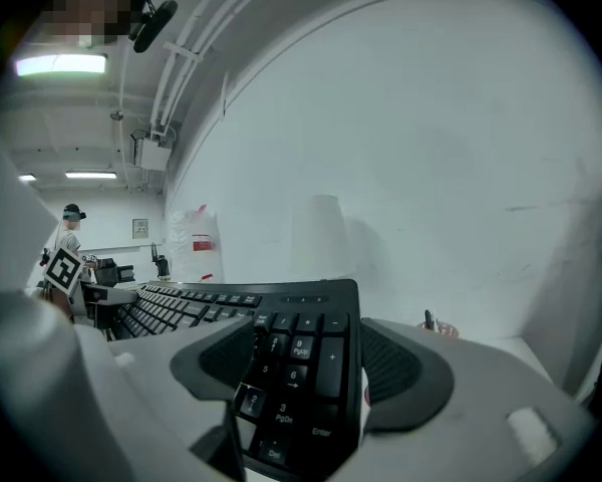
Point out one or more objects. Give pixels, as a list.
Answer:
- keyboard (297,370)

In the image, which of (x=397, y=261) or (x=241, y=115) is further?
(x=241, y=115)

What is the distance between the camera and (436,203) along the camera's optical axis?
0.27 meters

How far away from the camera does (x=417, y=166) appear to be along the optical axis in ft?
0.96

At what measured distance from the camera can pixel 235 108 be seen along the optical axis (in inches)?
32.58

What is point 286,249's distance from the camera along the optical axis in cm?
56.9

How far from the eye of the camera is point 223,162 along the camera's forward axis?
90.3 cm

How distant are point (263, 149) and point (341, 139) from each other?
39.2 centimetres

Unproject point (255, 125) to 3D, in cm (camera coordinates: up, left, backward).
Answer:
(61.3, 24.6, -67.5)

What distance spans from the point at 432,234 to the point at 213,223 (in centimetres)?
114.5

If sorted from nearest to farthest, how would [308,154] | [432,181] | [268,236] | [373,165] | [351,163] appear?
[432,181] → [373,165] → [351,163] → [308,154] → [268,236]

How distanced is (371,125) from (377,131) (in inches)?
1.15

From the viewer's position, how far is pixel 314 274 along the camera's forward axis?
29.8 cm

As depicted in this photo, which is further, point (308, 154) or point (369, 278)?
point (308, 154)

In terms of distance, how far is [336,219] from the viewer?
1.030ft

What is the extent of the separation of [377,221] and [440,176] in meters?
0.19

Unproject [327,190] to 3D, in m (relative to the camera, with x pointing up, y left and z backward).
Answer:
(0.157, -0.081, -0.450)

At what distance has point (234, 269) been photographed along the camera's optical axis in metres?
0.84
